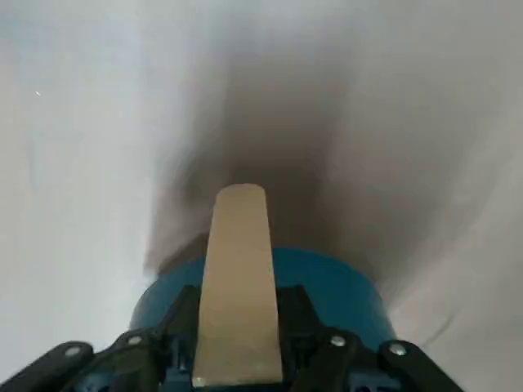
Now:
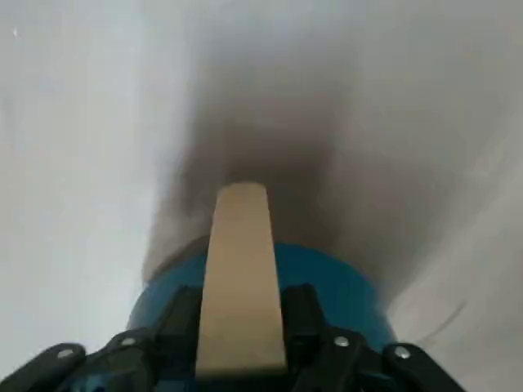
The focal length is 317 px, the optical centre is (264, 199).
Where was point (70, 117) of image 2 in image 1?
[87, 163]
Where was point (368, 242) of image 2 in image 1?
[362, 262]
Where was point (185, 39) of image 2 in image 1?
[189, 95]
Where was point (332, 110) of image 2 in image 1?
[323, 150]
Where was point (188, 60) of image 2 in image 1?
[191, 112]
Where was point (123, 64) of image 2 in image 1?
[134, 117]
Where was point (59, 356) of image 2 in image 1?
on the gripper
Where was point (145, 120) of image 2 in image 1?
[154, 164]
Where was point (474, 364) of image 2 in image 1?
[467, 369]
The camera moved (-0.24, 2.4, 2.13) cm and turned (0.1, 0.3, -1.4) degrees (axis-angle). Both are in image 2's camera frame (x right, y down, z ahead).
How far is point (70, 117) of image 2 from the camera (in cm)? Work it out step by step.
Same point in image 1: (87, 163)
Lens distortion: small
Without the rotation = (87, 163) rotated by (-0.1, -0.3, 1.4) degrees = (86, 159)
Disparity in y = 159 - 117 = 42 px
Pixels from centre = 159 - 199 = -40 px
Depth = (focal length · move down - pixels from centre · move ahead) / disparity = (317 · 2.4 - (-40) · 2.13) / 42 = (760.8 - (-85.2)) / 42 = 846 / 42 = 20.1 cm
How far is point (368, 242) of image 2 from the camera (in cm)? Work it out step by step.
Same point in image 1: (362, 262)
Lens distortion: small
Without the rotation = (362, 262) rotated by (-0.1, -0.3, 1.4) degrees = (359, 265)
Disparity in y = 265 - 242 = 23 px
Pixels from centre = 265 - 199 = 66 px
Depth = (focal length · move down - pixels from centre · move ahead) / disparity = (317 · 2.4 - 66 · 2.13) / 23 = (760.8 - 140.58) / 23 = 620.22 / 23 = 27.0 cm
